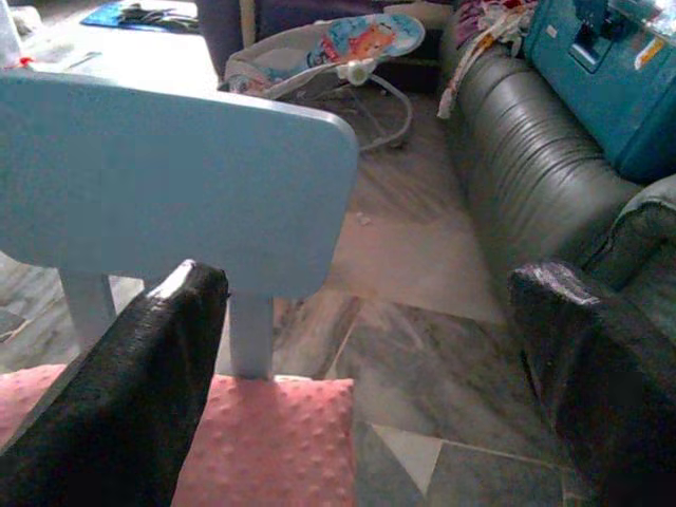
What's the straight distance from pixel column 301, row 137 over to pixel column 26, row 92? [inches] Roughly is fine. Digits only.
Answer: 9
Distance of pixel column 88, row 241 from the lens? [inches] Roughly is fine. Digits only.
Answer: 16
At what distance from the camera does pixel column 26, row 92 appear? [inches] Roughly is fine. Digits only.
Answer: 13
Is pixel column 339, row 388 at less than 10 inches from the camera?
Answer: no
Would you say pixel column 257, row 252 or pixel column 301, row 137 is farther from the camera?
Answer: pixel column 257, row 252
Please give distance of pixel column 257, row 252 from pixel column 88, row 241. [inches] Roughly is fine. Digits only.
Answer: 7
How far apart, point to point, are pixel column 653, row 411 and pixel column 339, row 388? [inches] Roughly is fine. Digits only.
Answer: 19
From the camera, how far is pixel column 634, row 277? [inches] Roughly is fine. Digits only.
Answer: 24
